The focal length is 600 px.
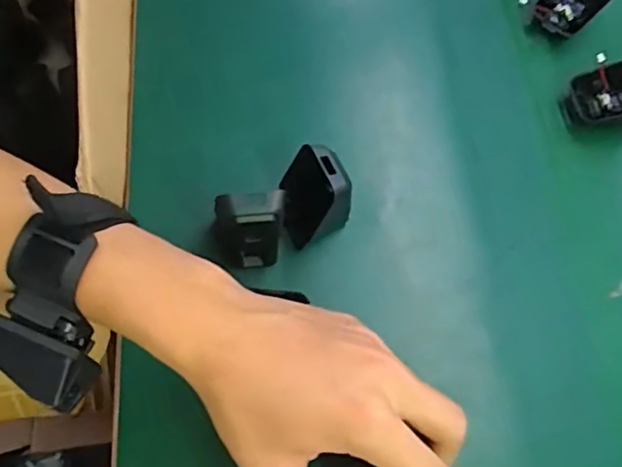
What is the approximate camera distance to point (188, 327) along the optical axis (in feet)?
0.815

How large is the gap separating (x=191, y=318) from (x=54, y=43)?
61.2cm

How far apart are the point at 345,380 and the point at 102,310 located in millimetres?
109

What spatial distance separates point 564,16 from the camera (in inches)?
20.02

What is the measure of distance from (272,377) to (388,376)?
5.2 cm

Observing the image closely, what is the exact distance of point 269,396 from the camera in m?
0.241

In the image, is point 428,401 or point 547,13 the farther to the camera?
point 547,13

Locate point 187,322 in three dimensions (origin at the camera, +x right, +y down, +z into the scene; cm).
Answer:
(-5.3, 3.8, 25.0)

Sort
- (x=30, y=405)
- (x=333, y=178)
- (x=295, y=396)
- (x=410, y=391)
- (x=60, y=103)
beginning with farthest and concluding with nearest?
(x=60, y=103) > (x=30, y=405) > (x=333, y=178) > (x=410, y=391) > (x=295, y=396)

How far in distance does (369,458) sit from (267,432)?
0.138 ft

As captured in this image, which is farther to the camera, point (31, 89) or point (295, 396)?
point (31, 89)

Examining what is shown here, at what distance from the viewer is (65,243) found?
255 millimetres

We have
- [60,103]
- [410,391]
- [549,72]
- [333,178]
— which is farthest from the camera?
[60,103]

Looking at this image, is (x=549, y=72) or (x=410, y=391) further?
(x=549, y=72)

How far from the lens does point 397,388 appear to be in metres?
0.260

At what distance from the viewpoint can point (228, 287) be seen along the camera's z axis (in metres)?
0.272

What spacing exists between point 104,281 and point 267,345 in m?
0.076

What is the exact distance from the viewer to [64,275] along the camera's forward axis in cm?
25.6

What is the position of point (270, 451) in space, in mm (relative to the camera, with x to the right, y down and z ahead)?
(-17, 90, 245)

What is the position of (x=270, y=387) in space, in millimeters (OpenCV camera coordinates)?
(-17, 62, 240)

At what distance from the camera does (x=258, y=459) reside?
24.6 centimetres

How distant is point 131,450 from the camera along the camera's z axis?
351 millimetres

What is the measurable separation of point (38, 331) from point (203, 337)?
0.280 ft
